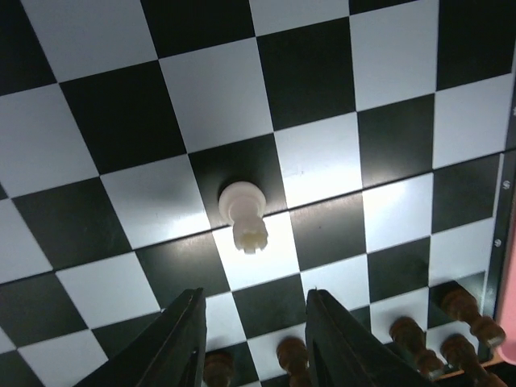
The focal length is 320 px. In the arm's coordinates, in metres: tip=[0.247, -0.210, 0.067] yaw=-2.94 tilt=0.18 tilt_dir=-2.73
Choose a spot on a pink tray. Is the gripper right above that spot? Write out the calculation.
Pink tray: pixel (509, 281)
Going straight down, the gripper lands at: (241, 244)
Error right in the picture ≈ 0.146 m
Error up in the picture ≈ -0.040 m
Picture right, in the arm's axes = (cos(yaw), sin(yaw)) = (cos(-2.94), sin(-2.94)) = (-0.980, -0.200)
Picture up, in the arm's axes = (-sin(yaw), cos(yaw)) = (0.200, -0.980)
Move = error right × picture right + error up × picture up = 0.146 × (-0.980, -0.200) + (-0.040) × (0.200, -0.980) = (-0.151, 0.010) m
Target = tip + move = (0.247, -0.210) + (-0.151, 0.010) = (0.096, -0.200) m
Distance to move = √((-0.151)² + 0.010²) = 0.151 m
Lined up (within 0.02 m)? 0.151 ≥ 0.02, so no
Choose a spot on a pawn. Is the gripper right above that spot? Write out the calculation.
Pawn: pixel (405, 332)
Going straight down, the gripper lands at: (241, 244)
Error right in the picture ≈ 0.082 m
Error up in the picture ≈ -0.058 m
Picture right, in the arm's axes = (cos(yaw), sin(yaw)) = (cos(-2.94), sin(-2.94)) = (-0.980, -0.200)
Picture up, in the arm's axes = (-sin(yaw), cos(yaw)) = (0.200, -0.980)
Move = error right × picture right + error up × picture up = 0.082 × (-0.980, -0.200) + (-0.058) × (0.200, -0.980) = (-0.092, 0.040) m
Target = tip + move = (0.247, -0.210) + (-0.092, 0.040) = (0.155, -0.170) m
Distance to move = √((-0.092)² + 0.040²) = 0.100 m
Lined up (within 0.02 m)? 0.100 ≥ 0.02, so no
